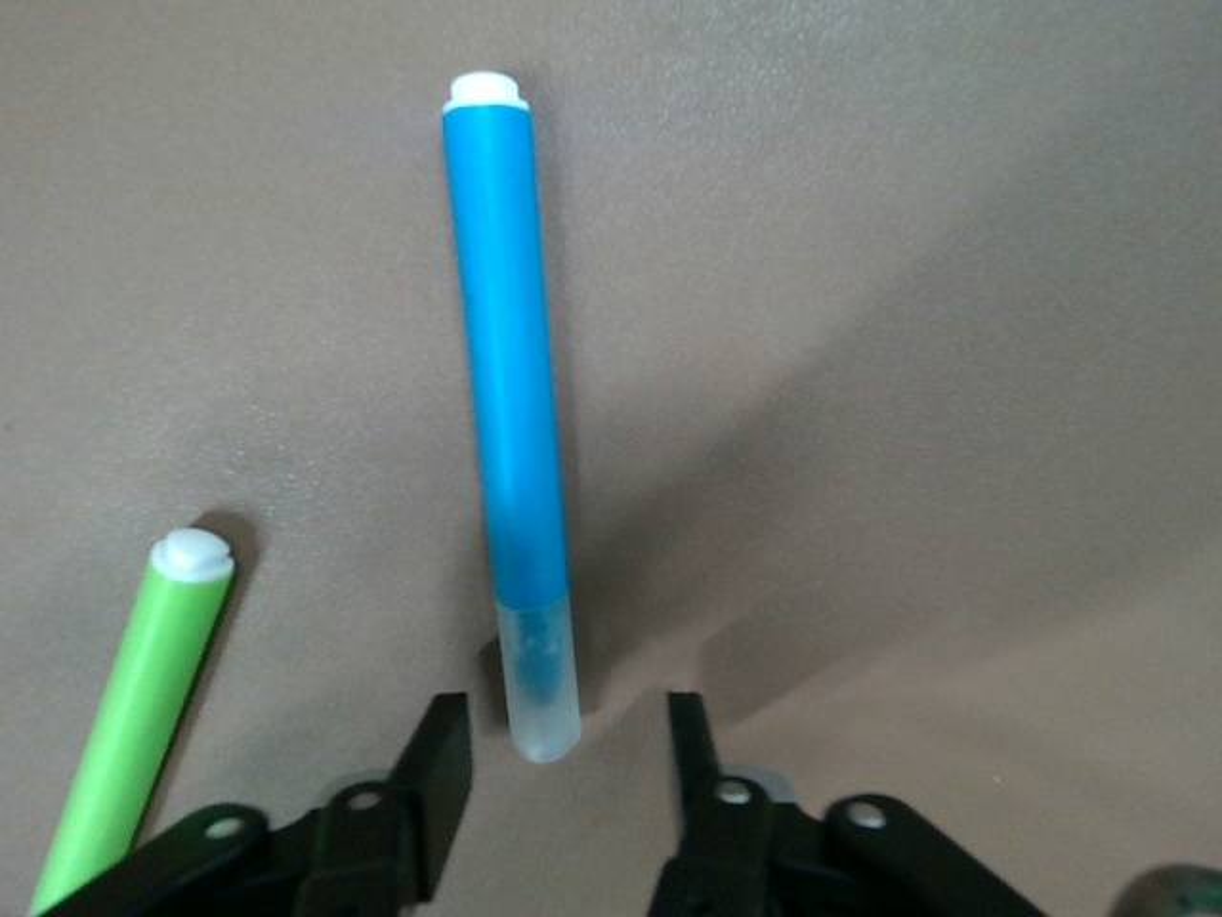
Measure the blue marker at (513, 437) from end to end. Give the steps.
Real size ≈ 13.0 cm
Opposite edges: (483, 74), (540, 761)
Size in the image = √((540 - 483)² + (761 - 74)²) = 689 px
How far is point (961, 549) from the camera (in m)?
0.158
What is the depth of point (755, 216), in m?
0.141
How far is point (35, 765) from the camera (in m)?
0.167
